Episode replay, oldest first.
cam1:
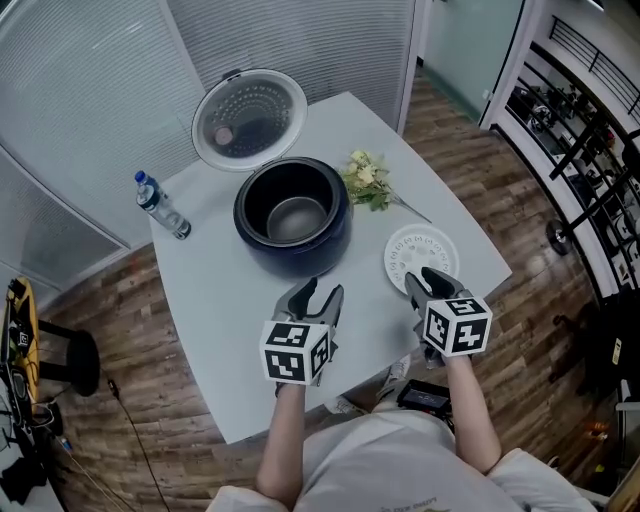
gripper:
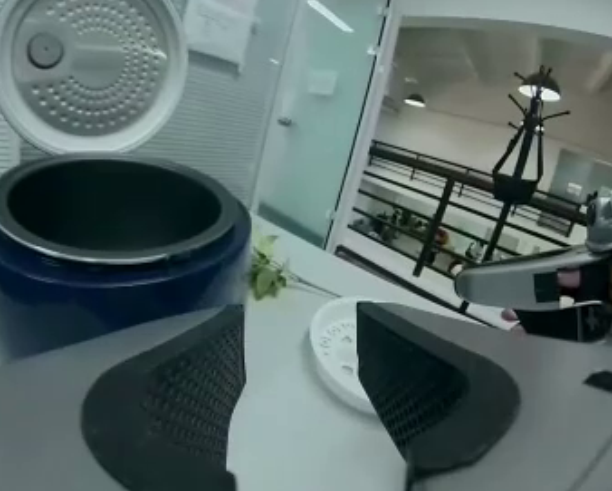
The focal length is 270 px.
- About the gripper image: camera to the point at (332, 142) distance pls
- Maybe 2.12 m.
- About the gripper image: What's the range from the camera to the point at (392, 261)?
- That's 2.40 m.
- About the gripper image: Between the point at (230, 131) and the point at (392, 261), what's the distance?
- It comes to 1.78 m.
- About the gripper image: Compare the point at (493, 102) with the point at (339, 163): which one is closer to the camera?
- The point at (339, 163) is closest.
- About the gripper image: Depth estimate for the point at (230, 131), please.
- The camera is 1.20 m from the point at (230, 131).
